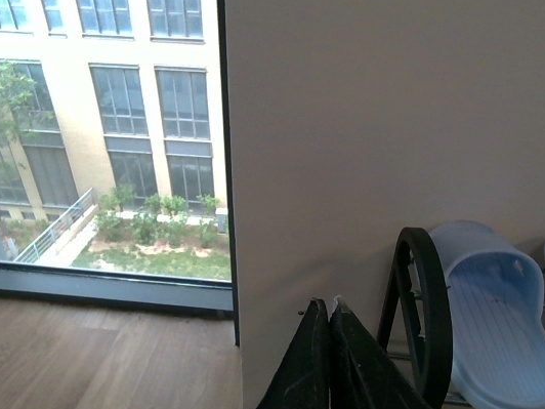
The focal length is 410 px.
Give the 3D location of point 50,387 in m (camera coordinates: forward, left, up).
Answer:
(0.835, 0.458, -0.379)

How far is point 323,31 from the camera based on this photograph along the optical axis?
0.361 meters

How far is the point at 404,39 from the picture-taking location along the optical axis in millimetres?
355

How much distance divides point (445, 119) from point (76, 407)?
841 mm

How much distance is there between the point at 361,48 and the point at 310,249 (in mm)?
230

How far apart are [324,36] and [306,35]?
0.050 feet

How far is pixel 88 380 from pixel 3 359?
211mm

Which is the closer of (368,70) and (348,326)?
(348,326)

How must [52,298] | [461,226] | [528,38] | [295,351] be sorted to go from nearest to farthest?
1. [295,351]
2. [528,38]
3. [461,226]
4. [52,298]

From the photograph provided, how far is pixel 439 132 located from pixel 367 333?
357mm

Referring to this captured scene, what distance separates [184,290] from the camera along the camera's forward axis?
1063 millimetres

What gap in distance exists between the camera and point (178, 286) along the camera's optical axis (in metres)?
1.078

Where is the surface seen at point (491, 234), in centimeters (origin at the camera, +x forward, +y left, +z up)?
(38.6, -21.2, -2.9)

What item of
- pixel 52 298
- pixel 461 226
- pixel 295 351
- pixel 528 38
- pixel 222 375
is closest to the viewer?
pixel 295 351

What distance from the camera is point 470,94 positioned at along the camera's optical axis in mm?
372

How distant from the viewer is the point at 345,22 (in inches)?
13.96

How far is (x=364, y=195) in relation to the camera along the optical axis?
0.440 metres

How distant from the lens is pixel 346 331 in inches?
3.20

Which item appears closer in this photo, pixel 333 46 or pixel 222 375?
pixel 333 46

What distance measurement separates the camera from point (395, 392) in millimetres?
65

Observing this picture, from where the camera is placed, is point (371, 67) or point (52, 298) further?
point (52, 298)

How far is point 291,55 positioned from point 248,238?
0.215 meters

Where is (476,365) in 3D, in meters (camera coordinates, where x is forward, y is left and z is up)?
(0.296, -0.155, -0.122)
